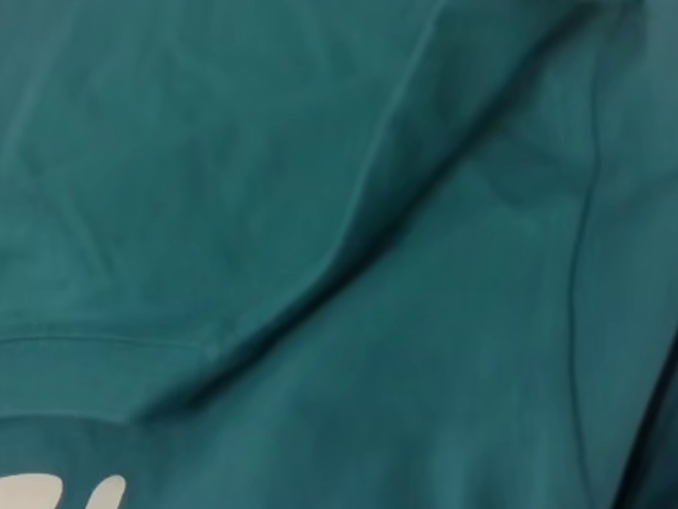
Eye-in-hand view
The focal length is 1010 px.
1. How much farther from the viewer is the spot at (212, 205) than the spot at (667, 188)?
~2.2 inches
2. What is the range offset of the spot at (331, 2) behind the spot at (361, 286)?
~2.1 inches
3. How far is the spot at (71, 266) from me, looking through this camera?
~12.4 inches
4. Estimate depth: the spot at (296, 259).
~11.3 inches
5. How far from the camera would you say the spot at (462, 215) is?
~10.7 inches
